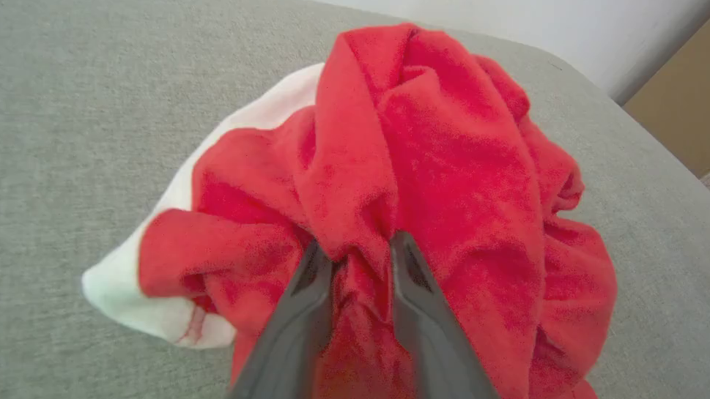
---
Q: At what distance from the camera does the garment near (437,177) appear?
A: 10.6 centimeters
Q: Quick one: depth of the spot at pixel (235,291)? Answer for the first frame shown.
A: 10.1 centimeters
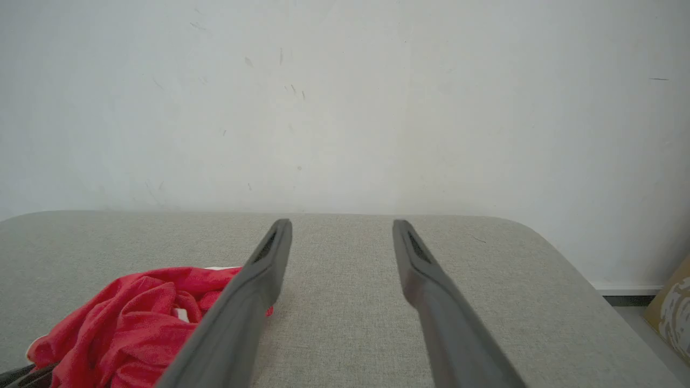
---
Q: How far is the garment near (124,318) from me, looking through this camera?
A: 18.5 centimeters
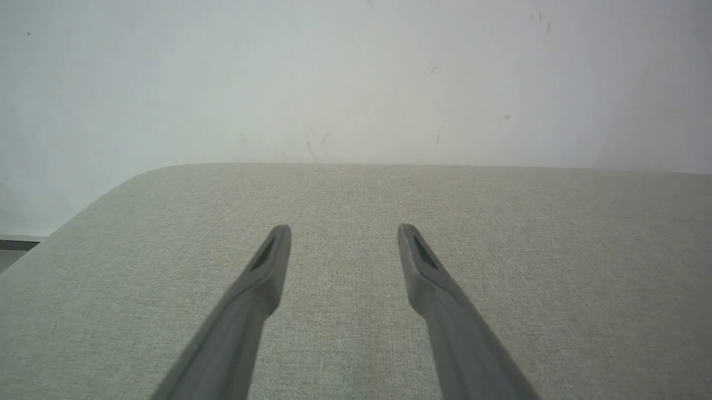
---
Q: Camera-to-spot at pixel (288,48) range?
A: 47.8 centimeters
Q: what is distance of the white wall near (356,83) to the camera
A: 50.6 centimeters
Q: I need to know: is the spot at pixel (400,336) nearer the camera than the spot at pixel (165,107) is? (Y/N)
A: Y
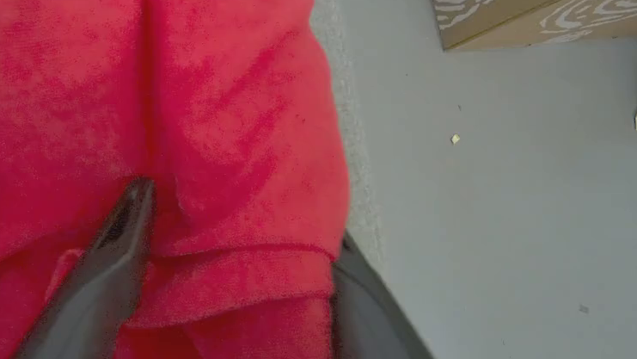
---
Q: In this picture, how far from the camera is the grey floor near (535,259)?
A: 60.7 centimeters
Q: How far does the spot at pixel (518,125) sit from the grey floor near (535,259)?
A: 17.6 centimeters
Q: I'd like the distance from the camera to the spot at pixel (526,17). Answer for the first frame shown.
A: 61.4 centimeters
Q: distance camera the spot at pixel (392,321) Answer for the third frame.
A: 19.3 centimeters
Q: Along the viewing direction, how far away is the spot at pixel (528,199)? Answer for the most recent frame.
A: 60.8 centimeters
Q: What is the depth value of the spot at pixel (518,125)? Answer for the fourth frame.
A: 62.0 centimeters
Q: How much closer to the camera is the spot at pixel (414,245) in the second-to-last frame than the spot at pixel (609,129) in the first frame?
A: 29.1 centimeters
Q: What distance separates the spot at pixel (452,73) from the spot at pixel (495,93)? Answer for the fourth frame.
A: 6.9 centimeters
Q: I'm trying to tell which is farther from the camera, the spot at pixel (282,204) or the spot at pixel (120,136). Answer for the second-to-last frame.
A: the spot at pixel (120,136)
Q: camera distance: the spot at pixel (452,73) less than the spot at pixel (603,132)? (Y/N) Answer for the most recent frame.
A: Y
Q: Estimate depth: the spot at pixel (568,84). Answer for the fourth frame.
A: 67.3 centimeters
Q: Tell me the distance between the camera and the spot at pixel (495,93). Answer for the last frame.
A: 61.2 centimeters
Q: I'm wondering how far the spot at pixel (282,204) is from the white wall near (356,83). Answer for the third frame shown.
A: 31.1 centimeters
